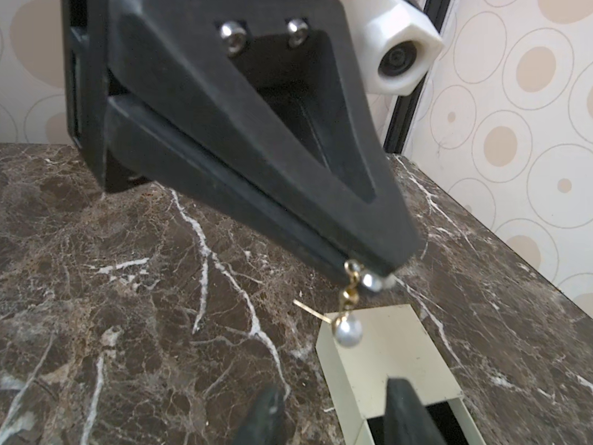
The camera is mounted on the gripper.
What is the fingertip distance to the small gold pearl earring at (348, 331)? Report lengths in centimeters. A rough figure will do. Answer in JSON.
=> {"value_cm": 2}
